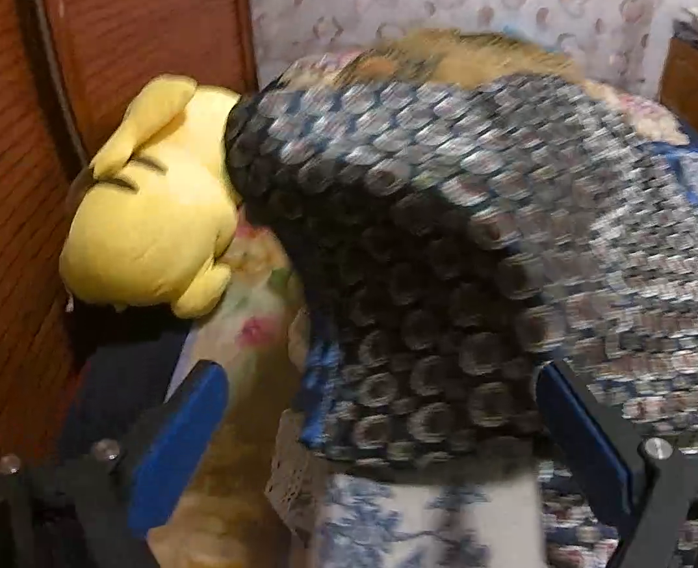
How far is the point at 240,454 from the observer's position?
1.194ft

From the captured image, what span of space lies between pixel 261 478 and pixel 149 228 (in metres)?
0.294

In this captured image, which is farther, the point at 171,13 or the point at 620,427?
the point at 171,13

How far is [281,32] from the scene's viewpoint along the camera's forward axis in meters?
1.769

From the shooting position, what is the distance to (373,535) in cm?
12.7

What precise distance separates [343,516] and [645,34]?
8.042 ft

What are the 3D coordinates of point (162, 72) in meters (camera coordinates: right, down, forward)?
(-0.375, -0.399, 0.634)

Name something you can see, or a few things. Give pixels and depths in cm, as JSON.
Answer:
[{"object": "blue floral sheet", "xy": [401, 548], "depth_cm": 12.3}, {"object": "yellow plush toy", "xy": [153, 211], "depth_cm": 42.2}]

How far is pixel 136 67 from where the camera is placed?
0.550 metres

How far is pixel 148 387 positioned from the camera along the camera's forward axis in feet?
1.370

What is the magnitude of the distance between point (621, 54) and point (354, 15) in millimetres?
1465

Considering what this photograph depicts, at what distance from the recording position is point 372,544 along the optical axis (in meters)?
0.124

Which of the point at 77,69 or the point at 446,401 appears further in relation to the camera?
the point at 77,69

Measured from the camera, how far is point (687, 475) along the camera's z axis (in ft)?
0.159

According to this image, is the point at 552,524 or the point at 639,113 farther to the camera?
the point at 639,113

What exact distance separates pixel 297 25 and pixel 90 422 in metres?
2.022

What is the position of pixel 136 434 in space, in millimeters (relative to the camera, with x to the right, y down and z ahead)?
(-47, 34, 74)

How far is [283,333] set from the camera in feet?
1.469
